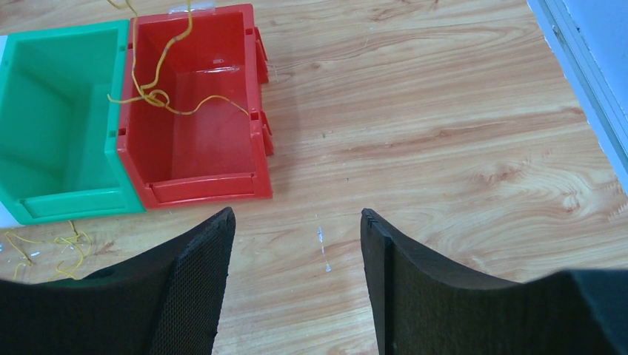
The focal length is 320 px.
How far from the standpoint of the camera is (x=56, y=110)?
34.1 cm

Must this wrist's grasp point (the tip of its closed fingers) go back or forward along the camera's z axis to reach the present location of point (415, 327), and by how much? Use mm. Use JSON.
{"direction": "back", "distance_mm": 75}

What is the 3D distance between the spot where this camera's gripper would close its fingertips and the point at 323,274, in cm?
16.4

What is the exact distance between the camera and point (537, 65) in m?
0.347

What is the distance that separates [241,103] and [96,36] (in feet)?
0.496

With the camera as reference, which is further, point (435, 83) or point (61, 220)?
point (435, 83)

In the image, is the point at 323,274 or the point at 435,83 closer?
the point at 323,274

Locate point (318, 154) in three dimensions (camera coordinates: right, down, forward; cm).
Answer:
(0.8, -2.2, 33.2)

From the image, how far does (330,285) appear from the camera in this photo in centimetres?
29.2

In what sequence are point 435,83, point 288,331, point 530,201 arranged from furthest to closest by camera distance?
1. point 435,83
2. point 530,201
3. point 288,331

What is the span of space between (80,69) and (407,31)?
37.3cm

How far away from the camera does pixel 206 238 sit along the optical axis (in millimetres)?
107

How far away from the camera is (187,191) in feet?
0.943

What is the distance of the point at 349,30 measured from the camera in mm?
378

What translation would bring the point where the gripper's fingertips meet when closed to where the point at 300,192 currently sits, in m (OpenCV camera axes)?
(-0.005, -0.003, 0.172)

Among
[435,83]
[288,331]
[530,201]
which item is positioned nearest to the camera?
[288,331]

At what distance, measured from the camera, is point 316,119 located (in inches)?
13.59

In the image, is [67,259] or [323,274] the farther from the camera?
[67,259]

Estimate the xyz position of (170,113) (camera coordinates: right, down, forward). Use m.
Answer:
(-0.154, -0.068, 0.348)

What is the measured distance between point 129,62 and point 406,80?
0.278 metres

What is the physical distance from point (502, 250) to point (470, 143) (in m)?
0.108

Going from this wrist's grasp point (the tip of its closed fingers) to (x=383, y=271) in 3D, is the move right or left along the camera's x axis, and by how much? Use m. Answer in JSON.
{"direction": "right", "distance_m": 0.029}

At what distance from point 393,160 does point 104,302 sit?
29.8 cm

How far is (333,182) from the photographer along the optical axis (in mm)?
322

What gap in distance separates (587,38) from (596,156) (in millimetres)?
167

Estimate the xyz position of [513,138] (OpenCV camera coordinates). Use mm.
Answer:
(207, -38, 323)

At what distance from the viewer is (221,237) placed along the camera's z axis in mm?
126
